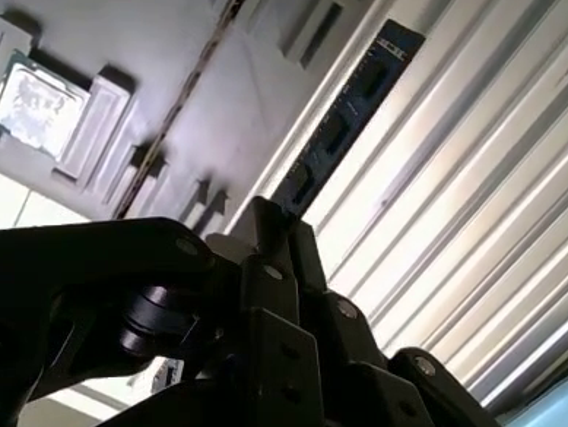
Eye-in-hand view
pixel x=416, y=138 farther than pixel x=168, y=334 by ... 18.8 cm.
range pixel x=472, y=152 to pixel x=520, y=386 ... 16.1 cm.
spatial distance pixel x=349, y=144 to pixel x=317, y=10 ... 12.0 cm.
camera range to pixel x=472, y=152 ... 29.6 cm.
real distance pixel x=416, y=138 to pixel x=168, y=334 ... 21.5 cm.
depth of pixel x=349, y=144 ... 14.6 cm.
